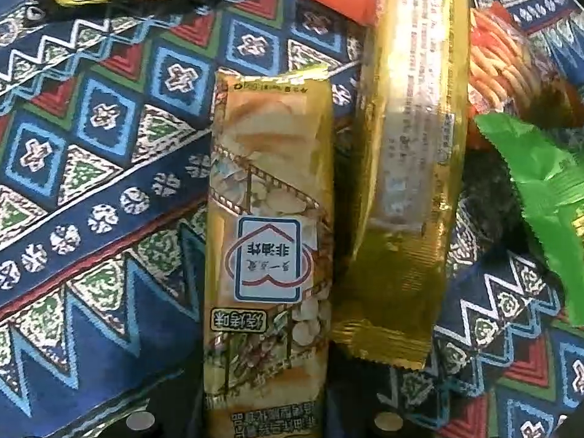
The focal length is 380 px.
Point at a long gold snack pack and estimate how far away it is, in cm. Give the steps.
Position in the image: (268, 227)
Endpoints: (204, 350), (327, 355)
Size in the image = √((327 - 204)² + (355 - 350)²) = 123 px
True size ≈ 3.2 cm
Distance = focal length × true size / size in the image = 380 × 3.2 / 123 = 9.9 cm
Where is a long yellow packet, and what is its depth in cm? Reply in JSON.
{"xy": [412, 119], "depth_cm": 10.1}
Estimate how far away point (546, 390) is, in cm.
10.9
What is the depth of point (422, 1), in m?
0.097
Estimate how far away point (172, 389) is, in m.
0.091
